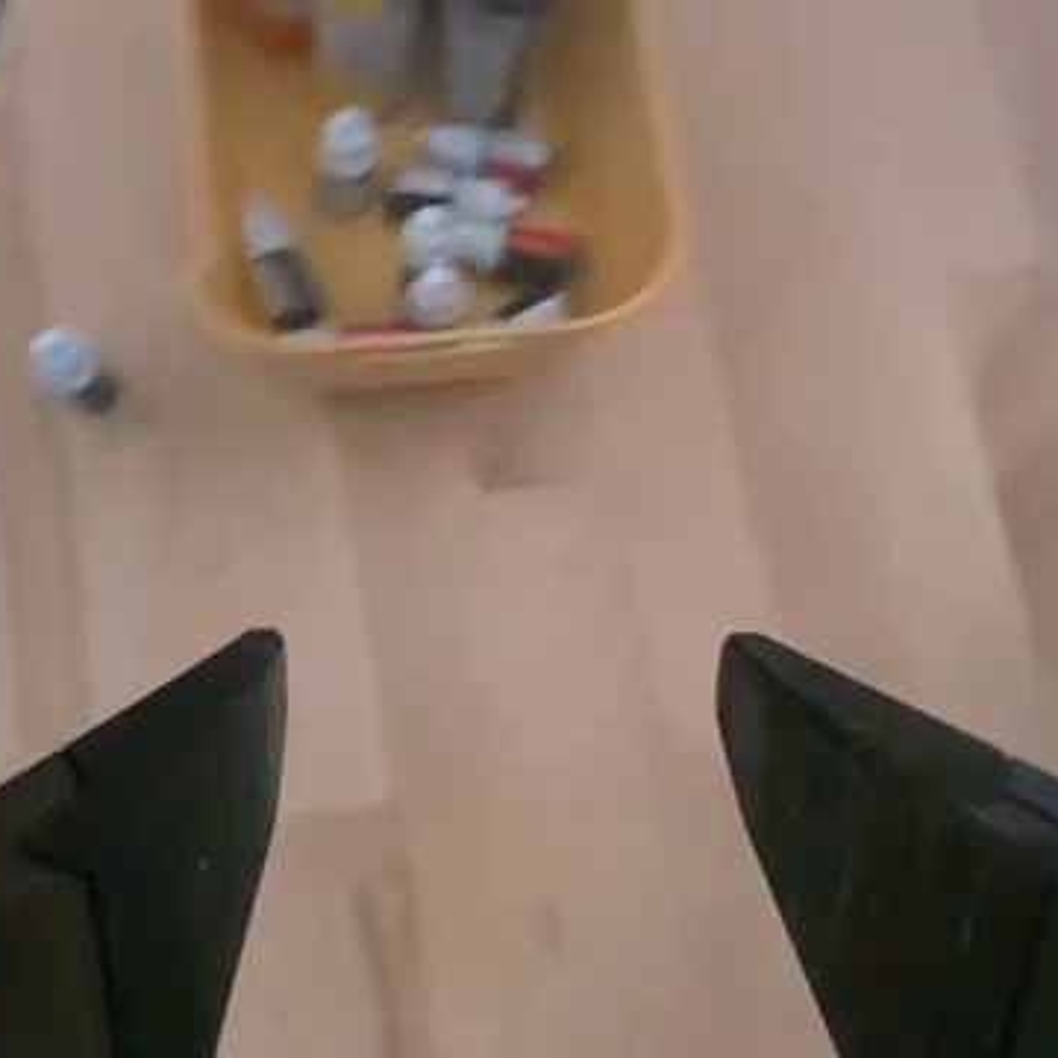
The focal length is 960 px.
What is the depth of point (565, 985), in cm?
31.0
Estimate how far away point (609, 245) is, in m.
0.320
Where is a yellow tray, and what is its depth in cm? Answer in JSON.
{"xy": [263, 98], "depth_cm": 35.3}
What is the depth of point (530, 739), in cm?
32.3
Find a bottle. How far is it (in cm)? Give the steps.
Pixel: (348, 189)
Opposite edges: (348, 110), (348, 218)
Span in pixels = 218 - 110 = 108 px
Real span ~ 3.7 cm
Distance from the camera = focal length * real span / span in pixels = 960 * 3.7 / 108 = 32.9 cm
